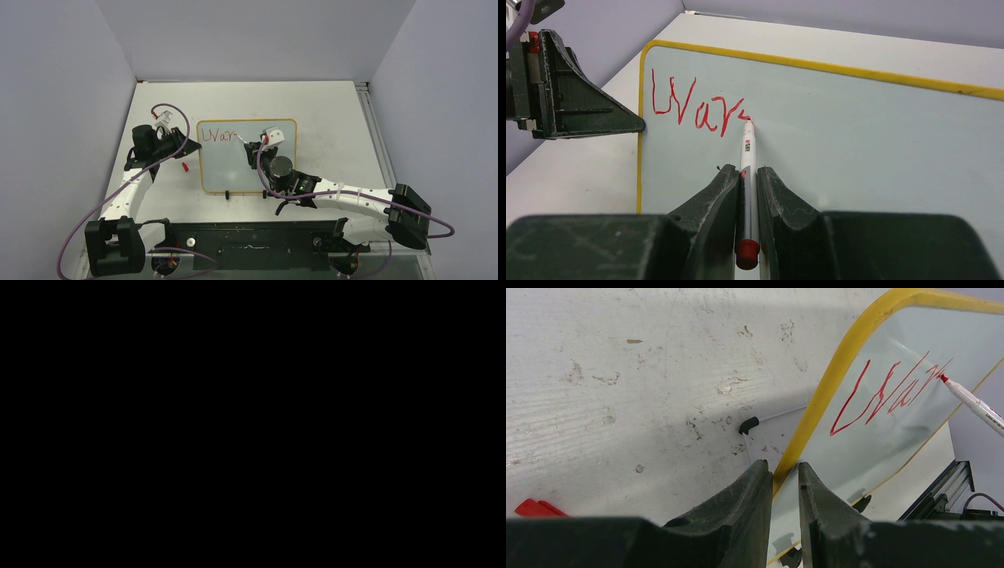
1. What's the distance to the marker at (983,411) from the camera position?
8.6 in
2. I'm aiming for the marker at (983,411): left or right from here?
right
